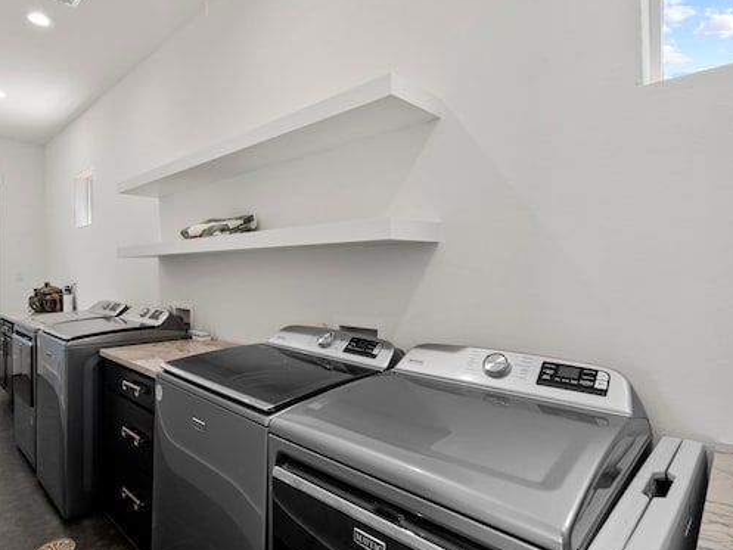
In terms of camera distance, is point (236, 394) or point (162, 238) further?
point (162, 238)

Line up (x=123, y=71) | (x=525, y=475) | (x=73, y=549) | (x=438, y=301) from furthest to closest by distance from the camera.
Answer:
(x=123, y=71)
(x=73, y=549)
(x=438, y=301)
(x=525, y=475)

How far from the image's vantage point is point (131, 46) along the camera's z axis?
2886 mm

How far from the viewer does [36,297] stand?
3.99 m

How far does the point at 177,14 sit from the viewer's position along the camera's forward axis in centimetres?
255

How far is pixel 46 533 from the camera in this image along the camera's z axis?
202cm

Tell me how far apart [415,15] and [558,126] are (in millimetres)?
716

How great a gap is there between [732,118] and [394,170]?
0.94m

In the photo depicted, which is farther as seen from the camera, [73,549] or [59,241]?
[59,241]

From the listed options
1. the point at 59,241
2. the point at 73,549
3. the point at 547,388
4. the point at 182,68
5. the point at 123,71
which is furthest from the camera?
the point at 59,241

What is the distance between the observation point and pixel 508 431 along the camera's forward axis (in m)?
0.94

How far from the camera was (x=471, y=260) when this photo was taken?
145 centimetres

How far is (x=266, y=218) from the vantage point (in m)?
2.14

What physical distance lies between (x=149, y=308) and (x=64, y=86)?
227 cm

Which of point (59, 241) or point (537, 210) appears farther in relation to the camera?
point (59, 241)

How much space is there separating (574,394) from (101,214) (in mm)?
3934

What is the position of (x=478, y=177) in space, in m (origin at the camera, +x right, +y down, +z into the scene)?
(0.36, -0.32, 1.43)

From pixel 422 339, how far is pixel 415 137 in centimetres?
73

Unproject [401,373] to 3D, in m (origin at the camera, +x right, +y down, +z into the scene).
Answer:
(0.11, 0.31, 1.39)

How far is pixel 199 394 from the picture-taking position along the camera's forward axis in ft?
4.36

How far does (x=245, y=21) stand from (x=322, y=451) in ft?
7.45

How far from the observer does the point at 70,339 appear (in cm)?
210

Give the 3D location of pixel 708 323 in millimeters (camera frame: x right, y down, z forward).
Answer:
(783, 110, 1073)
